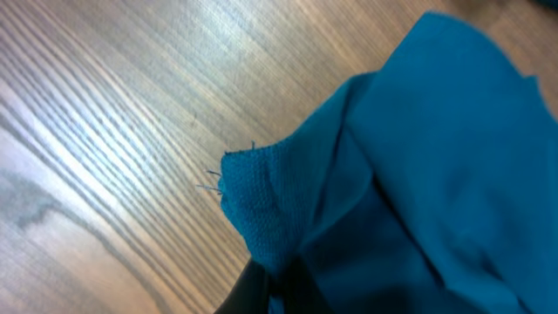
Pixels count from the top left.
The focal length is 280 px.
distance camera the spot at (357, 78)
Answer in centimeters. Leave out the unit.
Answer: 20.2
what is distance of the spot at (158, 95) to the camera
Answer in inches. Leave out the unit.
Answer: 8.2
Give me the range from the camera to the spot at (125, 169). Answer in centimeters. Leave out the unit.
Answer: 21.8
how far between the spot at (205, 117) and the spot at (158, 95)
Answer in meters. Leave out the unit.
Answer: 0.038
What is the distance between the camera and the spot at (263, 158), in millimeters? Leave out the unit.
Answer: 88
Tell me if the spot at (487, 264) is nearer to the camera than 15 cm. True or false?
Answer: false
